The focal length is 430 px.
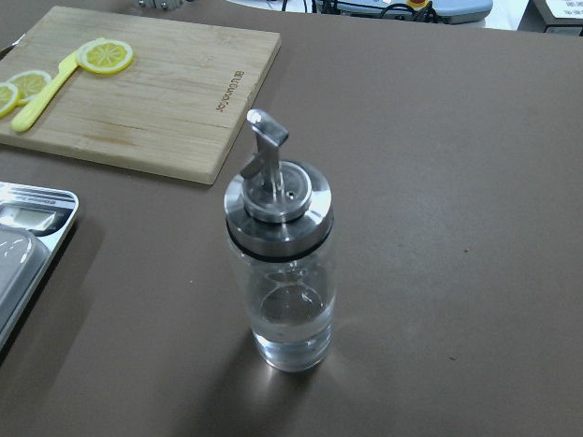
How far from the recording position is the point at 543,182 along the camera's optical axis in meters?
0.41

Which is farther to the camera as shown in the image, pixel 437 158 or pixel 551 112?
pixel 551 112

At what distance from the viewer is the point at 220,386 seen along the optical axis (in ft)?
1.02

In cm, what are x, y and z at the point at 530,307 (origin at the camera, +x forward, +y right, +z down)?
(33.7, 18.5, 6.9)

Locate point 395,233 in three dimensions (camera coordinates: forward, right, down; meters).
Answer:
(0.381, 0.091, 0.013)

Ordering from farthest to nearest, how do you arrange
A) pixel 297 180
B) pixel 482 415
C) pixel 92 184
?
pixel 92 184, pixel 482 415, pixel 297 180

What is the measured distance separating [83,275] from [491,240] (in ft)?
1.15

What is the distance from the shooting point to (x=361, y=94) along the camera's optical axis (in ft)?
1.60

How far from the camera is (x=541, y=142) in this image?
0.43m

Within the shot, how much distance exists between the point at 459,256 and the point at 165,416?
0.855 ft

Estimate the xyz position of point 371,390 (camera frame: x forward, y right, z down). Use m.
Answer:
(0.306, 0.057, 0.122)

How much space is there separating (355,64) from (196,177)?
24.5 cm

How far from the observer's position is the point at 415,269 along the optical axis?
35.9 cm

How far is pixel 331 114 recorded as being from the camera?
471 millimetres

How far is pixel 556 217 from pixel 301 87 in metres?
0.29

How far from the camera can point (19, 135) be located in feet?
1.47

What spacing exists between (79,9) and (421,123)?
1.579 ft

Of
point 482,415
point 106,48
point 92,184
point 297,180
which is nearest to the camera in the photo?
point 297,180

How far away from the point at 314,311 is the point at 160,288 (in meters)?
0.16

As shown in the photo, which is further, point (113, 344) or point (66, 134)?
point (66, 134)

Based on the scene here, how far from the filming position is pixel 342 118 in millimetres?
468

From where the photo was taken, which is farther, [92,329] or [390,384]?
[92,329]

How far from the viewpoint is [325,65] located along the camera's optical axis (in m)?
0.52
